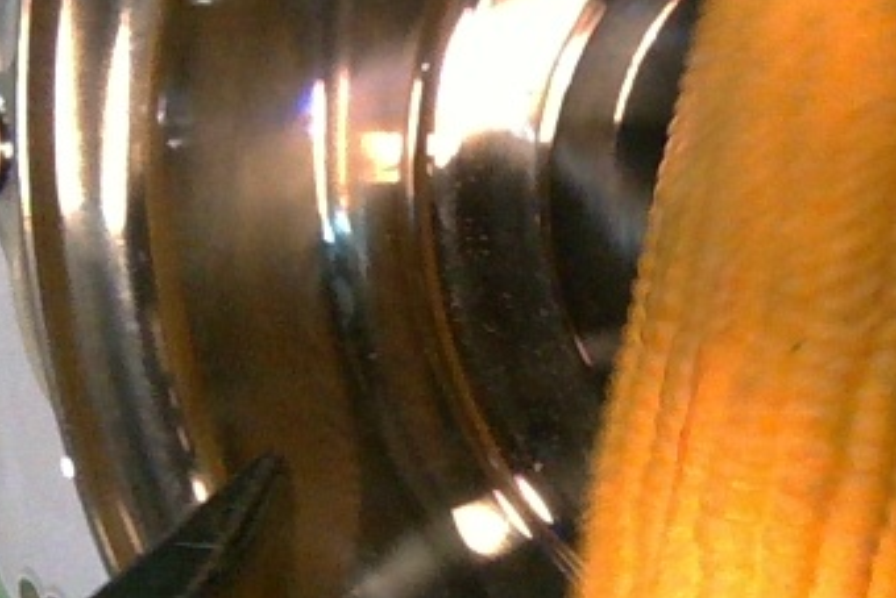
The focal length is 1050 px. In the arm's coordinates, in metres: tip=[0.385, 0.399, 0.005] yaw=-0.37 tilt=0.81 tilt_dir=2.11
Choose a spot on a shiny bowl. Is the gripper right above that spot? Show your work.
Shiny bowl: pixel (259, 143)
Where the gripper would land: (857, 420)
Offset right in the picture: about -0.135 m
Offset up in the picture: about 0.038 m
Picture right, in the arm's axes = (cos(yaw), sin(yaw)) = (cos(-0.37), sin(-0.37)) = (0.932, -0.362)
Picture up, in the arm's axes = (-sin(yaw), cos(yaw)) = (0.362, 0.932)
Move = offset right * picture right + offset up * picture up = -0.135 * (0.932, -0.362) + 0.038 * (0.362, 0.932) = (-0.112, 0.084) m
Goal = tip + move = (0.385, 0.399) + (-0.112, 0.084) = (0.273, 0.483) m
Length of the move = sqrt((-0.112)^2 + 0.084^2) = 0.140 m
Lined up (within 0.02 m)? 0.140 >= 0.02, so no
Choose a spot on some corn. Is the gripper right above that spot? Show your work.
Corn: pixel (836, 251)
Where the gripper would land: (857, 420)
Offset right in the picture: about -0.004 m
Offset up in the picture: about 0.022 m
Picture right, in the arm's axes = (cos(yaw), sin(yaw)) = (cos(-0.37), sin(-0.37)) = (0.932, -0.362)
Picture up, in the arm's axes = (-sin(yaw), cos(yaw)) = (0.362, 0.932)
Move = offset right * picture right + offset up * picture up = -0.004 * (0.932, -0.362) + 0.022 * (0.362, 0.932) = (0.004, 0.022) m
Goal = tip + move = (0.385, 0.399) + (0.004, 0.022) = (0.389, 0.421) m
Length of the move = sqrt(0.004^2 + 0.022^2) = 0.022 m
Lined up (within 0.02 m)? 0.022 >= 0.02, so no
